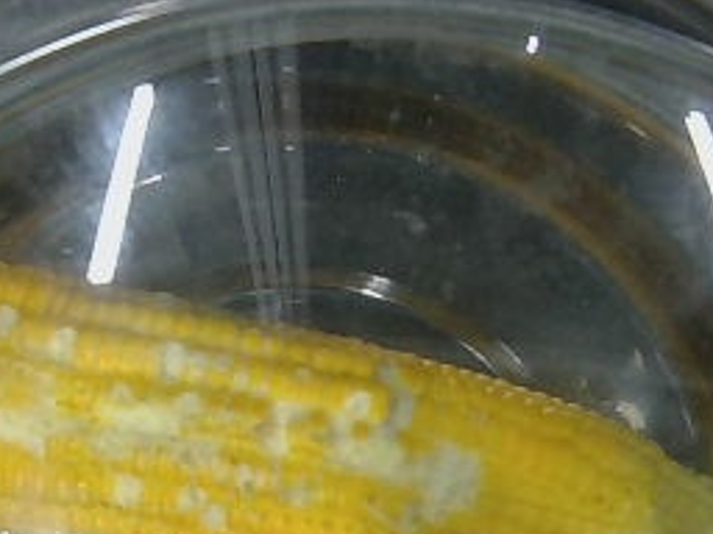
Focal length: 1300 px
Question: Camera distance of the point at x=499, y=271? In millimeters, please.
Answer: approx. 271 mm

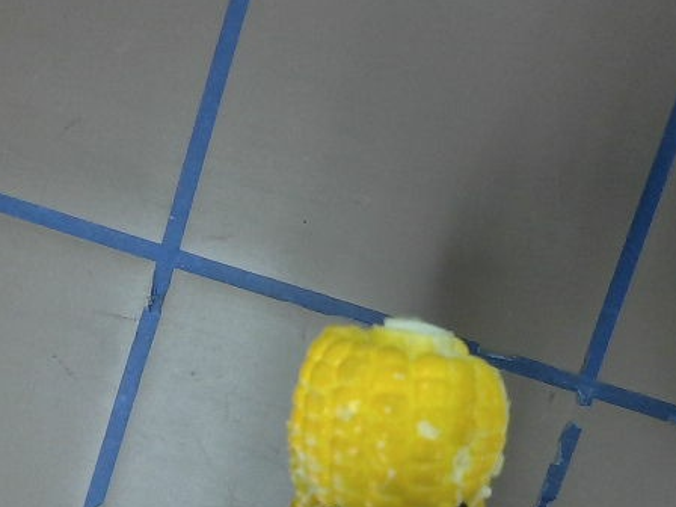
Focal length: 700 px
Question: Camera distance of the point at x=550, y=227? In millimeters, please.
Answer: approx. 377 mm

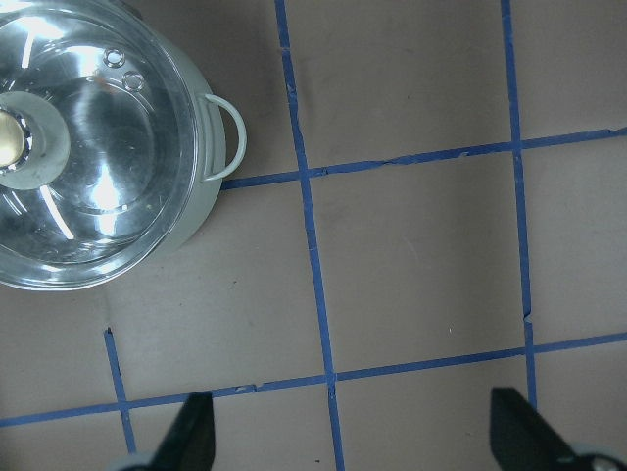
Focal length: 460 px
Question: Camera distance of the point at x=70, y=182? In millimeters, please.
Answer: approx. 436 mm

